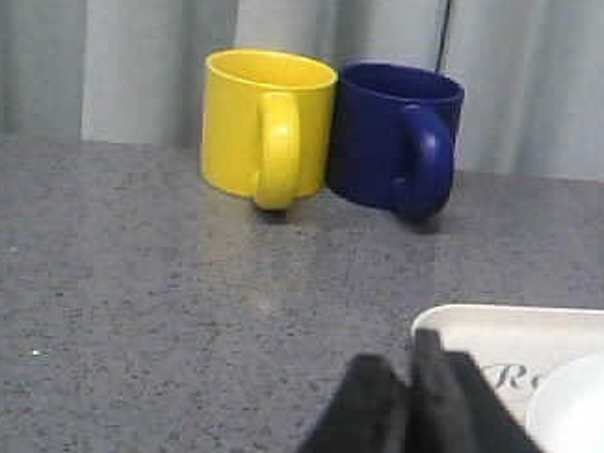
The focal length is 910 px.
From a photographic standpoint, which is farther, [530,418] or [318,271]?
[318,271]

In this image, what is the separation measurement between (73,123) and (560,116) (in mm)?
373

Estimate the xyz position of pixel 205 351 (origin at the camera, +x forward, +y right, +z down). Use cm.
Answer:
(44.5, -4.5, 6.0)

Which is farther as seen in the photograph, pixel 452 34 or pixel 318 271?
pixel 452 34

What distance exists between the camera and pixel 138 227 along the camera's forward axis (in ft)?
1.85

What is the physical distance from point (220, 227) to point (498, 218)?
0.20 metres

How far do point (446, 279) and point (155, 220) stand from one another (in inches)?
7.23

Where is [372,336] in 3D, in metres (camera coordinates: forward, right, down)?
(0.471, 0.036, 0.057)

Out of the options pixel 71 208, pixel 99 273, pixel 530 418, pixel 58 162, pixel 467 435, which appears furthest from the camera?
pixel 58 162

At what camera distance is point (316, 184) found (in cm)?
63.9

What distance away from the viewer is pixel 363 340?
0.47m

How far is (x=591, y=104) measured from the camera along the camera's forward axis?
69.4 centimetres

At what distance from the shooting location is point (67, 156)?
659mm

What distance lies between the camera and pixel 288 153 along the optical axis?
0.57 meters

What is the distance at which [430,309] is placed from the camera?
0.48 m

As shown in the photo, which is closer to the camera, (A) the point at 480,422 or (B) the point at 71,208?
(A) the point at 480,422

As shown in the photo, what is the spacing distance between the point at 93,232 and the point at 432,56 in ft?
0.93

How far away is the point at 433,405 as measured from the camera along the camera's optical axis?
10.2 cm

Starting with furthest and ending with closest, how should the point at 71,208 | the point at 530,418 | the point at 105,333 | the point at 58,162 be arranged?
1. the point at 58,162
2. the point at 71,208
3. the point at 105,333
4. the point at 530,418

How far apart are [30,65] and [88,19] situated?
0.230ft

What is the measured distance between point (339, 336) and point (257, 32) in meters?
0.28

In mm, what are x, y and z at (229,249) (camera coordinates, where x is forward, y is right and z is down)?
(548, -42, 14)

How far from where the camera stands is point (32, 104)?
707 mm
